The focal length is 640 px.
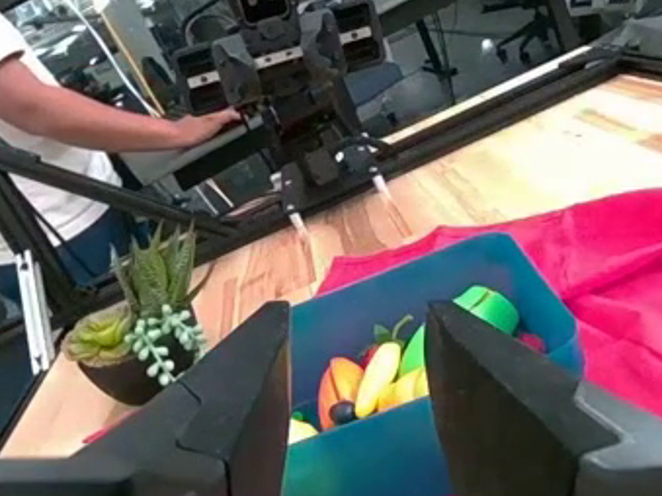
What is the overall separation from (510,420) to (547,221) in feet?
1.488

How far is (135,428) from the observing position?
6.4 cm

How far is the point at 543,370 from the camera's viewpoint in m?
0.078

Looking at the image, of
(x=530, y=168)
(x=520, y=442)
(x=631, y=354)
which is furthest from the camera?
(x=530, y=168)

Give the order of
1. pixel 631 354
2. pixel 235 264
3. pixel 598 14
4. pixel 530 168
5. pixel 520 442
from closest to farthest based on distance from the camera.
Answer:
pixel 520 442 < pixel 631 354 < pixel 530 168 < pixel 235 264 < pixel 598 14

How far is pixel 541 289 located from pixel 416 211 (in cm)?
32.0

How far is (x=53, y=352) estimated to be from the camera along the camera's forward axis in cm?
71.5

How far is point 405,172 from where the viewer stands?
759 millimetres

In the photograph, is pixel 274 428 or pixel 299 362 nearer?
pixel 274 428

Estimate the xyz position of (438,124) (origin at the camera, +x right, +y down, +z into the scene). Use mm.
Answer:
(138, -161, 818)

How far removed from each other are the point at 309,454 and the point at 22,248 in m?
0.586

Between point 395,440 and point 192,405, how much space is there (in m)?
0.235

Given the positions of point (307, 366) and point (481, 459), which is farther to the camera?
point (307, 366)

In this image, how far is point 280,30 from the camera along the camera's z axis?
0.559m

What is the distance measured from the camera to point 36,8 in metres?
3.552

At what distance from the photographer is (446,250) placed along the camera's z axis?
0.388 metres

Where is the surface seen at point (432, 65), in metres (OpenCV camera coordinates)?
(0.565, -1.022, 3.512)

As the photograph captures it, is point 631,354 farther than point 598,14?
No

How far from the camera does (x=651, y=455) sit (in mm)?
59

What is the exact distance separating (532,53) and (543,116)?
304.4cm

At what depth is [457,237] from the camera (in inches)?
21.22

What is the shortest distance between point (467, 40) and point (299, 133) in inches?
119.16

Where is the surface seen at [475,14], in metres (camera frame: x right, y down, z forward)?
(0.797, -1.292, 3.466)
